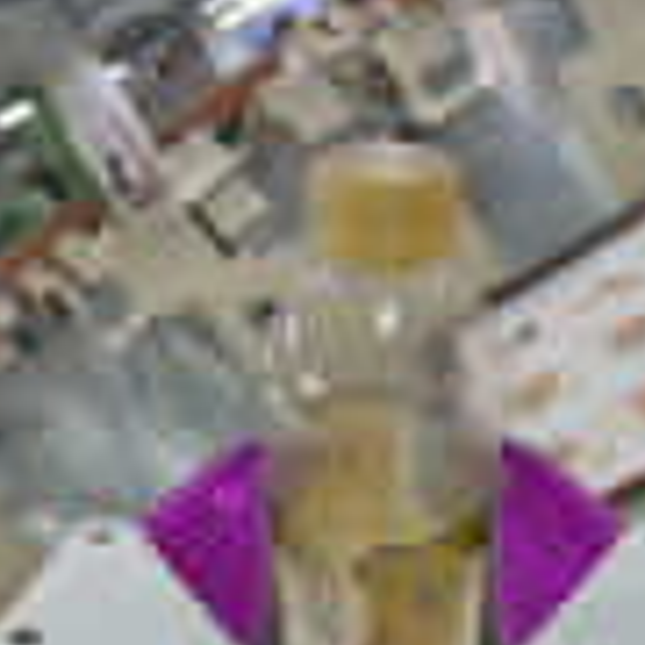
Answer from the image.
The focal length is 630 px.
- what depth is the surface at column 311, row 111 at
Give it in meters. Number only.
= 3.712
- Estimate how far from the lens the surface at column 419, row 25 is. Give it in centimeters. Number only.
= 349.6
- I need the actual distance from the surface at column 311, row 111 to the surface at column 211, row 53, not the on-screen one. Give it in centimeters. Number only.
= 383.2
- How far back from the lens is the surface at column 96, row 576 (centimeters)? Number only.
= 8.9
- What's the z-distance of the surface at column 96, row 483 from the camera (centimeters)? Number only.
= 296.1
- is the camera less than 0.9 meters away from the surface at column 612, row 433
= Yes.
